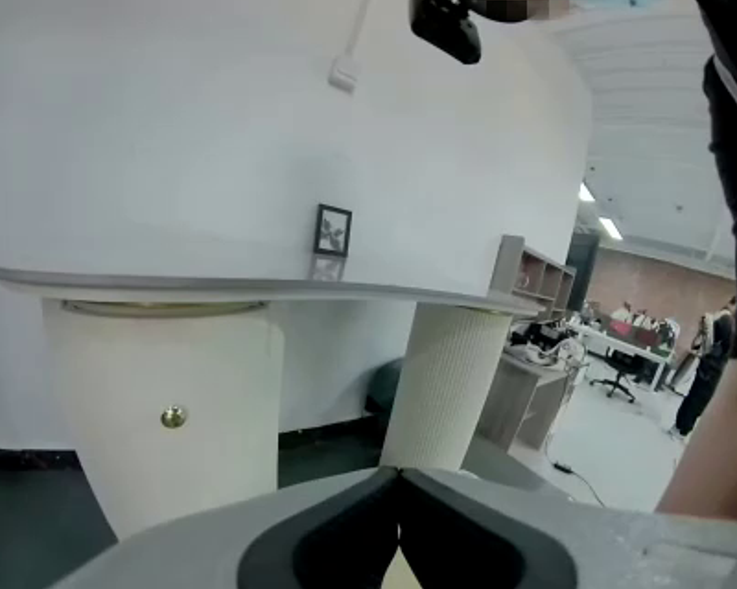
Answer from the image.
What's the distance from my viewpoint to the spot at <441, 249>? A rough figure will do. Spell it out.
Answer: One hundred twenty centimetres
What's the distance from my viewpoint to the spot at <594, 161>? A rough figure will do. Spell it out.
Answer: Two hundred seventy-seven centimetres
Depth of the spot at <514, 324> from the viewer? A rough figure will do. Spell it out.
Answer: One hundred fifty-four centimetres
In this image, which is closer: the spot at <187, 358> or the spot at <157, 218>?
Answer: The spot at <187, 358>
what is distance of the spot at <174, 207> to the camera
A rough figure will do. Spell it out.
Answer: Sixty-seven centimetres
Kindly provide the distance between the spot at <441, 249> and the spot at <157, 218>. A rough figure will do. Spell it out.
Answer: One hundred three centimetres
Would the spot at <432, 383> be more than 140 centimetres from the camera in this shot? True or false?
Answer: False
